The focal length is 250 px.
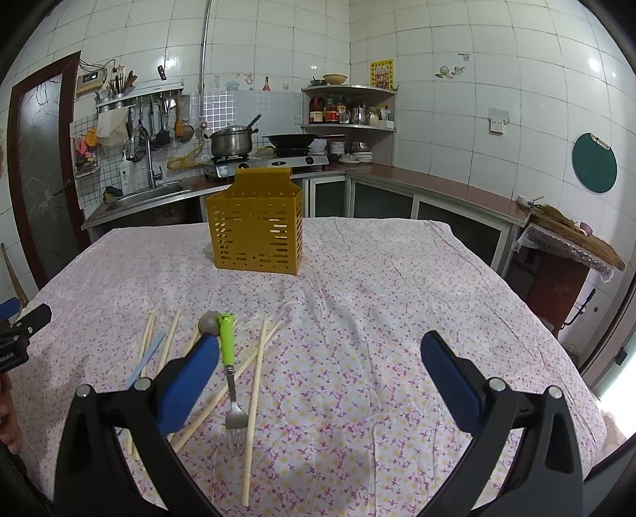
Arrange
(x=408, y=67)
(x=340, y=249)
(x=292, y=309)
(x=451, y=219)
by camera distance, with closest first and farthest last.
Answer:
(x=292, y=309) < (x=340, y=249) < (x=451, y=219) < (x=408, y=67)

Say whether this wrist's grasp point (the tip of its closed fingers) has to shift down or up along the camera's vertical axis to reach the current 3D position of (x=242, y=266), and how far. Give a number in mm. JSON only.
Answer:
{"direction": "up", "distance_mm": 28}

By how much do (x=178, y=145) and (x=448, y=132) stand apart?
181.5cm

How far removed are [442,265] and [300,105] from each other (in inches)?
72.22

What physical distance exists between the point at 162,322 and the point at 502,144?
1773 millimetres

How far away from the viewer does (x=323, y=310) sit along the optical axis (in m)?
0.330

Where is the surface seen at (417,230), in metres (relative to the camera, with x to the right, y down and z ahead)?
(0.253, -0.080, 0.588)

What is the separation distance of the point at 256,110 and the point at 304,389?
183.8cm

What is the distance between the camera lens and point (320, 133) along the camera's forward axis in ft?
6.097

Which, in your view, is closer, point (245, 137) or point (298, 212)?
point (298, 212)

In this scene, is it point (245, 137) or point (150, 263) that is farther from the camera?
point (245, 137)

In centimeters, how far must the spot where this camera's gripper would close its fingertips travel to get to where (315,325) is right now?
18.4

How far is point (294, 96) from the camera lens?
162.0cm

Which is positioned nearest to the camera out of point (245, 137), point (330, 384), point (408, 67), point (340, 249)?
point (330, 384)

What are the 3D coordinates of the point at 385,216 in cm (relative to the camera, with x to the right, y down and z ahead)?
(40.0, -27.5, 141.0)

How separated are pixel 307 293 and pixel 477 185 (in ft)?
5.057

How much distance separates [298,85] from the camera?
158.8 centimetres

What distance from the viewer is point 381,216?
144.2 cm

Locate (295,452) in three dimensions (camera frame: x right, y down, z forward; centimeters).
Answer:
(-2.0, 16.1, 16.0)

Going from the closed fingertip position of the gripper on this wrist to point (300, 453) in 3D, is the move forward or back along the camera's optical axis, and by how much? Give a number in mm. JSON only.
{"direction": "forward", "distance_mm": 31}

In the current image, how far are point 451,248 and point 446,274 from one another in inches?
5.09

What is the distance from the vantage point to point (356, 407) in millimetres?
202

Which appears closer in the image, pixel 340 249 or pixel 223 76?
pixel 340 249

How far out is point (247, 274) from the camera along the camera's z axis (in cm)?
40.6

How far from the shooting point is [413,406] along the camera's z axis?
0.196 metres

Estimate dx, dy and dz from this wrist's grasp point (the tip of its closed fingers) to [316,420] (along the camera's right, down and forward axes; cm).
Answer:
(-0.3, 10.9, 6.1)

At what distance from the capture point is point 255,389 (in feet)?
0.710
